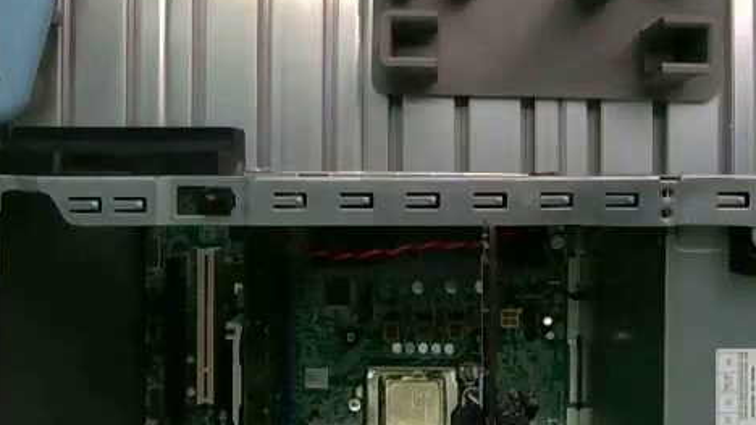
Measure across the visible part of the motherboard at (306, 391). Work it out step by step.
Actual span ≈ 24.3 cm
Endpoints: (146, 391), (567, 391)
Apparent span = 567 - 146 = 421 px
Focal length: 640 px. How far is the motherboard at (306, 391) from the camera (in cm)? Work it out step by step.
Depth = focal length · actual span / apparent span = 640 · 24.3 / 421 = 36.9 cm
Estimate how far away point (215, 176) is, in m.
0.212
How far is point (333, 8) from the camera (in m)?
0.382
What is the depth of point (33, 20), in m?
0.347
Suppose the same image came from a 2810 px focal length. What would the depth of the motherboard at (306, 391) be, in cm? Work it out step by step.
Depth = focal length · actual span / apparent span = 2810 · 24.3 / 421 = 162.2 cm
